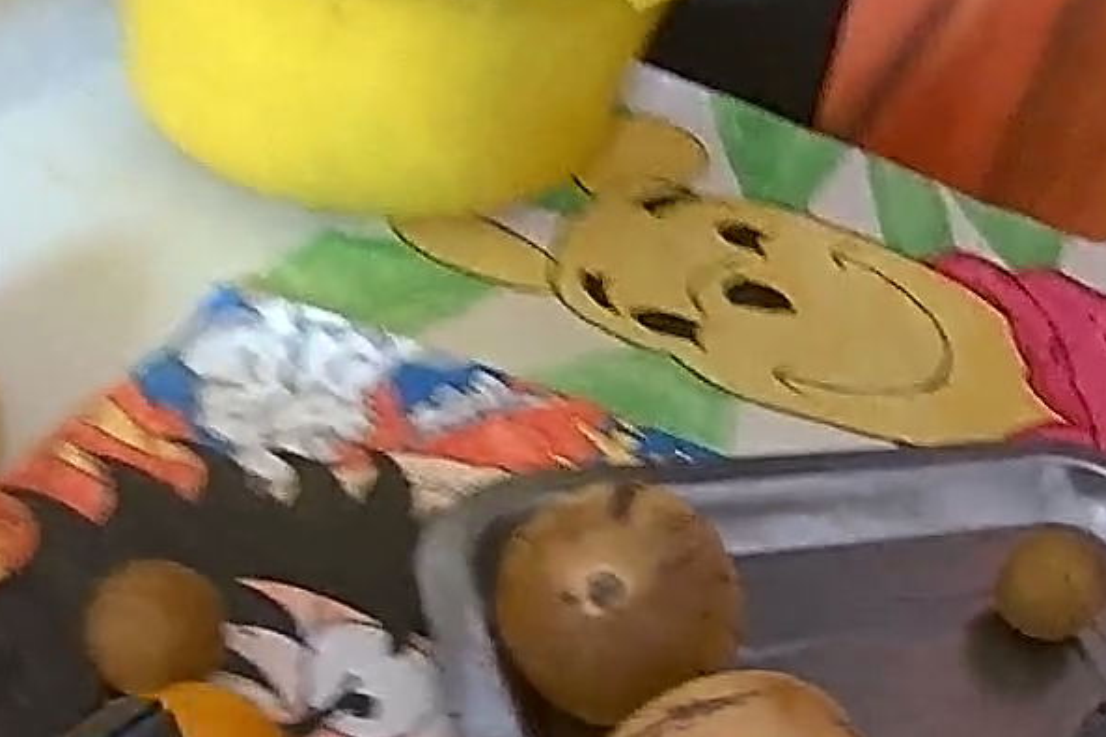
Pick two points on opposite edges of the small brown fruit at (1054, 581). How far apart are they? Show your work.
Actual size ≈ 2.8 cm
Endpoints: (1039, 643), (1067, 531)
Size in pixels = sqrt((1067 - 1039)^2 + (643 - 531)^2) = 115 px
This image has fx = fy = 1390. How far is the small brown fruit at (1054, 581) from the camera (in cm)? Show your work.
Depth = focal length * actual size / size in pixels = 1390 * 2.8 / 115 = 33.8 cm
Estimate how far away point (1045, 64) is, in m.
0.754
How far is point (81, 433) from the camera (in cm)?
31.7
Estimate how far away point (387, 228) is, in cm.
44.8
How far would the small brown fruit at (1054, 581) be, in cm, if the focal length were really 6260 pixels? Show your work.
Depth = focal length * actual size / size in pixels = 6260 * 2.8 / 115 = 152.4 cm
